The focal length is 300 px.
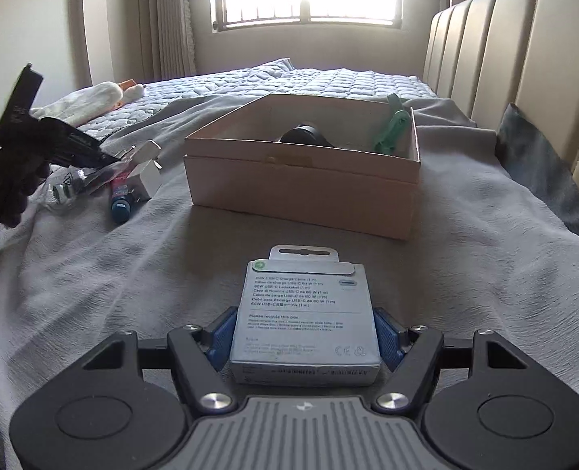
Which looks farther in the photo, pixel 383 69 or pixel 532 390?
pixel 383 69

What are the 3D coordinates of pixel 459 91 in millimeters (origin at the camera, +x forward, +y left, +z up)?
(587, -409, 354)

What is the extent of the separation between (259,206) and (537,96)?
0.380 m

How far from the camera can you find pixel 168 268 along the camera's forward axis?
21.0cm

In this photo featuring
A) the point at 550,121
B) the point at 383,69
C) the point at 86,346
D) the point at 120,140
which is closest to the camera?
the point at 86,346

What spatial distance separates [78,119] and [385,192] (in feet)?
3.400

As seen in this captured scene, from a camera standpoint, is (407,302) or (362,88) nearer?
(407,302)

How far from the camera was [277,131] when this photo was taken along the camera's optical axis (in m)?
0.412

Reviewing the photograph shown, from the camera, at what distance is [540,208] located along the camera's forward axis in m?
0.234

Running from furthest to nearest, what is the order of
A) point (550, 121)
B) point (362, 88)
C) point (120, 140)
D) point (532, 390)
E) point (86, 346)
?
point (362, 88) > point (120, 140) > point (550, 121) > point (86, 346) > point (532, 390)

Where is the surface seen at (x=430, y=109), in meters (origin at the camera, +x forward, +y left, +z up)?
(0.478, -0.258, 0.235)

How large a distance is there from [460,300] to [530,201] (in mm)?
185

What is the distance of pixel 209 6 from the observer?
1796mm

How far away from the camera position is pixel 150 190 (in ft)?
1.035

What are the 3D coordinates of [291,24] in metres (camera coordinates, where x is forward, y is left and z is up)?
(1.811, 0.009, 1.538)

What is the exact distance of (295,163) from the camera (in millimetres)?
227

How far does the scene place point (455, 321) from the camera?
16.2cm

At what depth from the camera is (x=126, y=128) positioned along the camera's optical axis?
0.549 m

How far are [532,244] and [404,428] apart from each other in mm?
235

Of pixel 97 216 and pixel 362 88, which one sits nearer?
pixel 97 216

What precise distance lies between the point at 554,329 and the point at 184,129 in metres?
0.490

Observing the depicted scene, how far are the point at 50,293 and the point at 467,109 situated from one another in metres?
0.757

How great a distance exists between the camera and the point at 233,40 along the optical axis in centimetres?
195.0
